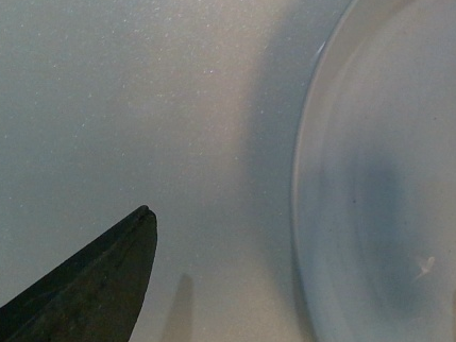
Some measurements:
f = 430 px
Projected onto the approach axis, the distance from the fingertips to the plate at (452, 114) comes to 2.0 inches.
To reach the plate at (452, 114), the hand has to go right.
